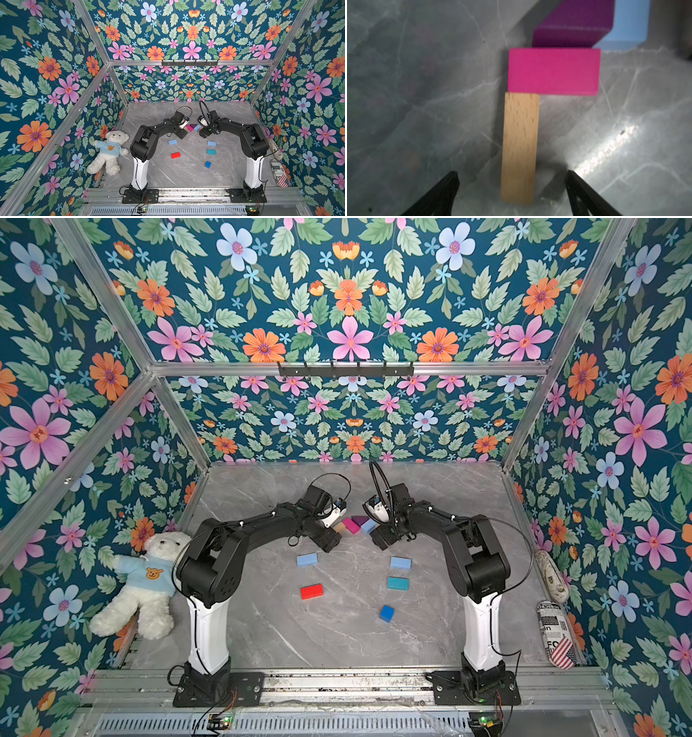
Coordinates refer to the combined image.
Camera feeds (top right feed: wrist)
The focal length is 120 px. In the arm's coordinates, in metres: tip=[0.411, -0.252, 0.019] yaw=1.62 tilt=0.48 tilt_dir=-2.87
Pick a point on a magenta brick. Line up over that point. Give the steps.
Magenta brick: at (552, 71)
Where the gripper would land: (514, 176)
Gap right in the picture ≈ 0.028 m
Gap up in the picture ≈ 0.073 m
Picture right, in the arm's axes = (cos(yaw), sin(yaw)) = (cos(1.62), sin(1.62)) = (-0.049, 0.999)
Picture up, in the arm's axes = (-sin(yaw), cos(yaw)) = (-0.999, -0.049)
Move = gap right * picture right + gap up * picture up = 0.028 * (-0.049, 0.999) + 0.073 * (-0.999, -0.049) = (-0.074, 0.024) m
New position = tip + move = (0.411, -0.252) + (-0.074, 0.024) = (0.337, -0.228) m
Distance to move = sqrt((-0.074)^2 + 0.024^2) = 0.078 m
Already lined up (within 0.02 m)? 0.078 >= 0.02, so no
